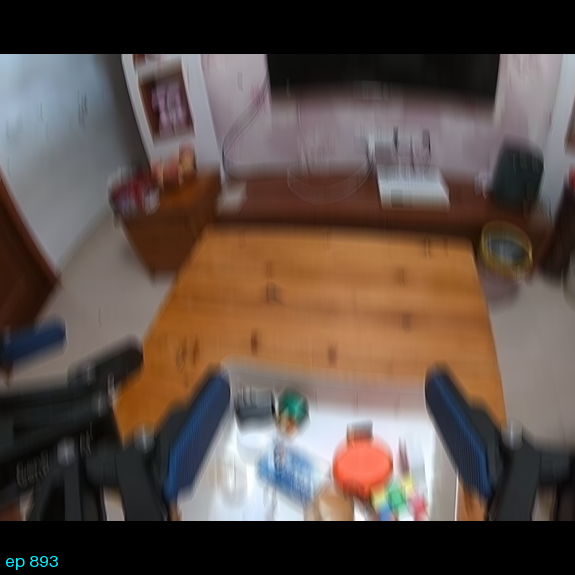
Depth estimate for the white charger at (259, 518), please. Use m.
0.286
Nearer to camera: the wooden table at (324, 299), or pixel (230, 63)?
wooden table at (324, 299)
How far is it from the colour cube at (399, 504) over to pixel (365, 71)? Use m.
1.456
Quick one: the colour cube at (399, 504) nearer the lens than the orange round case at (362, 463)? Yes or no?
Yes.
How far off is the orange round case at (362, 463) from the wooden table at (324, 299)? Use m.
0.309
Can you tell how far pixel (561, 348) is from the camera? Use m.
0.967
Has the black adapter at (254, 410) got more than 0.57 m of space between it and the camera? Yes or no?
No.
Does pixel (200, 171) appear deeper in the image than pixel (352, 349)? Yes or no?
Yes.
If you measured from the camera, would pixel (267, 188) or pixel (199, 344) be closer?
pixel (199, 344)
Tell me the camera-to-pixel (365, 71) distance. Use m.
1.060
